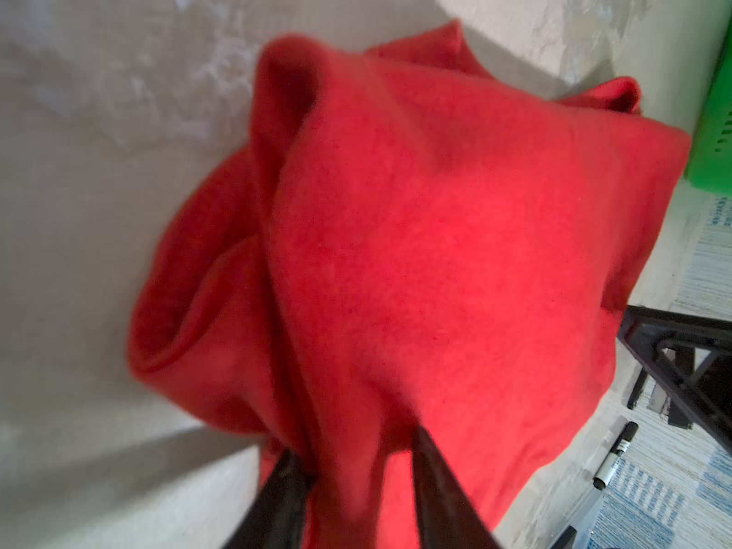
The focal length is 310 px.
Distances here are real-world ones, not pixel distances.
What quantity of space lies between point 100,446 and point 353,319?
65mm

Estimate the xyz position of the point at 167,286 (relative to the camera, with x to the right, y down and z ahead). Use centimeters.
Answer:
(-4.4, 0.2, 6.9)

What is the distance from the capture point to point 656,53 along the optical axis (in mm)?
187

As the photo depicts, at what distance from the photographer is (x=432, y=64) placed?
0.283 ft

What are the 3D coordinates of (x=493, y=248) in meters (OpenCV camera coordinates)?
(0.041, -0.008, 0.100)

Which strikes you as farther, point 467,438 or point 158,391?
point 467,438

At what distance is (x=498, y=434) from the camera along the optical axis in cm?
13.7

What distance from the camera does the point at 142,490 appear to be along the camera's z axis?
81mm

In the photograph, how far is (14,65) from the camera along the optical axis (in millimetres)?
48

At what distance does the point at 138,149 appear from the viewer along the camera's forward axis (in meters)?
0.060

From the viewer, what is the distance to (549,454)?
0.204 m

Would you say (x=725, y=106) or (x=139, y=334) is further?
(x=725, y=106)

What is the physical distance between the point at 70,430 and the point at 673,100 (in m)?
0.368

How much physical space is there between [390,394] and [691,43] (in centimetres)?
31.9

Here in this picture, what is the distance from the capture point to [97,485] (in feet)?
0.243

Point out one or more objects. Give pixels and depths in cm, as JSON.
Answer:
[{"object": "red t-shirt", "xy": [438, 238], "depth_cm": 8.5}]

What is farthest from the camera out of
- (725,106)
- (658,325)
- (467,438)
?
(725,106)

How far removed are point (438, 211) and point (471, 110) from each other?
2.8cm
